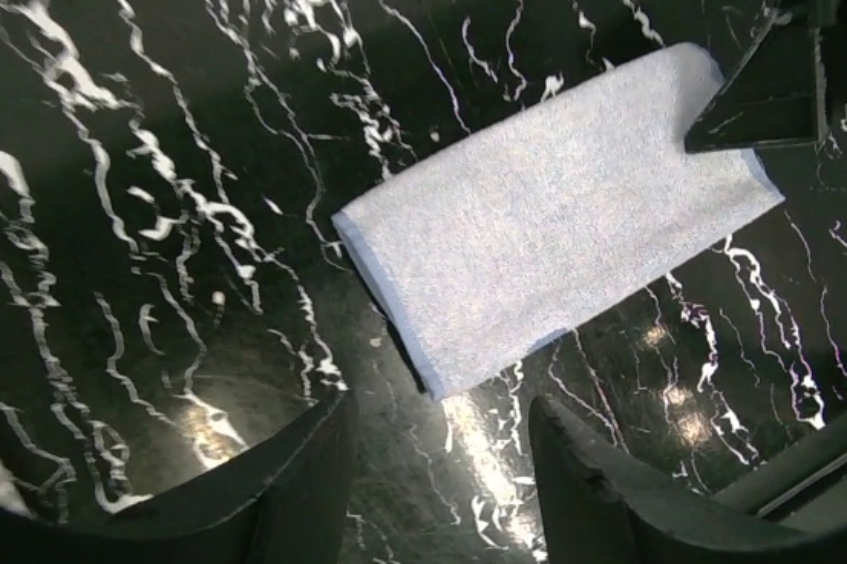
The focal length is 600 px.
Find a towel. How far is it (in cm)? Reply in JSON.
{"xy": [504, 241], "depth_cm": 35.8}
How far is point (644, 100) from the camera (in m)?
0.362
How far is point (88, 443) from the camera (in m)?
0.317
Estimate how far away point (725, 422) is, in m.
0.400
